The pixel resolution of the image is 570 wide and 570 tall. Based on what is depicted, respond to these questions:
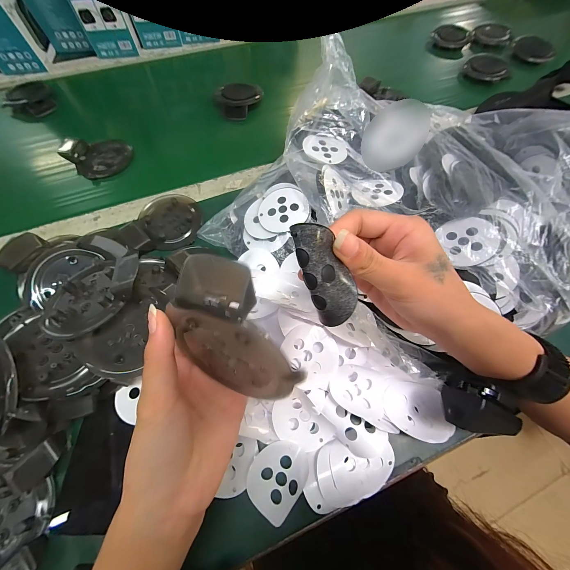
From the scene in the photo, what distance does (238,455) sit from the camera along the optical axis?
226mm

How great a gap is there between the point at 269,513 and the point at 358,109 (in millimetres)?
444

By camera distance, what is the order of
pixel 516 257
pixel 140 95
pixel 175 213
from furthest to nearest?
pixel 140 95 → pixel 175 213 → pixel 516 257

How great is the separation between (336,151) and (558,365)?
313 millimetres

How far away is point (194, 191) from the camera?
1.200 feet

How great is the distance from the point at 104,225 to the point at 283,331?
305 mm

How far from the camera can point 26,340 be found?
22.8cm

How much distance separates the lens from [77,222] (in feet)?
1.11

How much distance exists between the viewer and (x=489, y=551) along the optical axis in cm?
15.2

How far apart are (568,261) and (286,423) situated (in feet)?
1.06

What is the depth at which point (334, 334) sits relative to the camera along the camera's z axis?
0.24 meters

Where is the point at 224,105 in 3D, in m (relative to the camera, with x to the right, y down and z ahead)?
(-0.109, -0.326, 0.436)

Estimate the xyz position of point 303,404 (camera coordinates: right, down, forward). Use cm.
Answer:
(1.8, 11.5, 23.2)

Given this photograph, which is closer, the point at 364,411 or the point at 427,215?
the point at 364,411

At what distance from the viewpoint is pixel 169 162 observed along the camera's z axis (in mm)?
765

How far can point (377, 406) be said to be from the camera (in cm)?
23.7

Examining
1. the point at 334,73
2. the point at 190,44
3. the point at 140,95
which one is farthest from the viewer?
the point at 140,95

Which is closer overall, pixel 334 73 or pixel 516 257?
pixel 516 257

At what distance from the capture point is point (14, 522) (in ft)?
0.68

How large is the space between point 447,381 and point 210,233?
0.32m

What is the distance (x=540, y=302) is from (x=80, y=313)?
1.452 ft

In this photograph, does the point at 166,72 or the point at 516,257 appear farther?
the point at 166,72

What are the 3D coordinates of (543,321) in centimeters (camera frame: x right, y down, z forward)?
(25.3, 3.5, 23.5)
